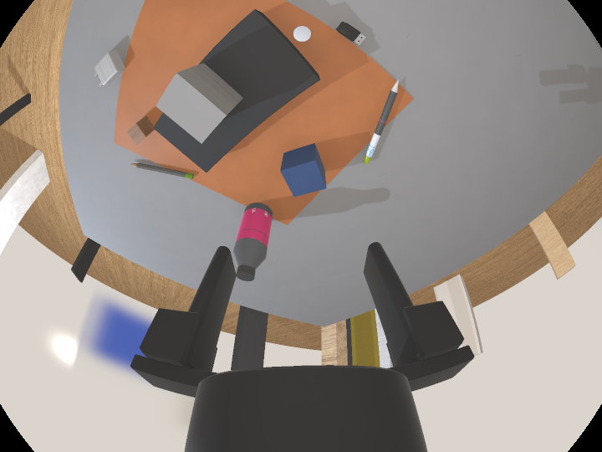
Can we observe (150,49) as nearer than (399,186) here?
Yes

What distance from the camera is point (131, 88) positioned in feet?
0.709

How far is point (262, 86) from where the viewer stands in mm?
207

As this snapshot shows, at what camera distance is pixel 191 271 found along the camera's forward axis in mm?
632

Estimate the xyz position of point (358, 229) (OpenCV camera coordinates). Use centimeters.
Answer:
(12.1, 0.8, 44.9)

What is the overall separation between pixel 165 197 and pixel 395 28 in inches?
19.39

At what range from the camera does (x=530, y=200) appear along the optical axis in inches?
13.33

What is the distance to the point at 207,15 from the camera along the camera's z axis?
6.25 inches

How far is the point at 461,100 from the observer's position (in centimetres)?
22.3

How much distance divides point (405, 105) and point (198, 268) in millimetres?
658

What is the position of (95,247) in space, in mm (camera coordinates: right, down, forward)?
(-1960, 204, 1413)

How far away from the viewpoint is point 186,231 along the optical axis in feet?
1.562

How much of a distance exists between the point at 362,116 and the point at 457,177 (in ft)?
0.738

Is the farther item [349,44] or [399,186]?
[399,186]

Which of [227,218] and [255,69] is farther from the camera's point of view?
[227,218]

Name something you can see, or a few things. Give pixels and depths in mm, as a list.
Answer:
- plug (350, 33): 176 mm
- cube (303, 170): 284 mm
- pen (381, 123): 263 mm
- block (198, 100): 162 mm
- box (253, 78): 199 mm
- coin (302, 33): 185 mm

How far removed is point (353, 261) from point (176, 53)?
56.3cm

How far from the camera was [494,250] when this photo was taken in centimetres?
158.9
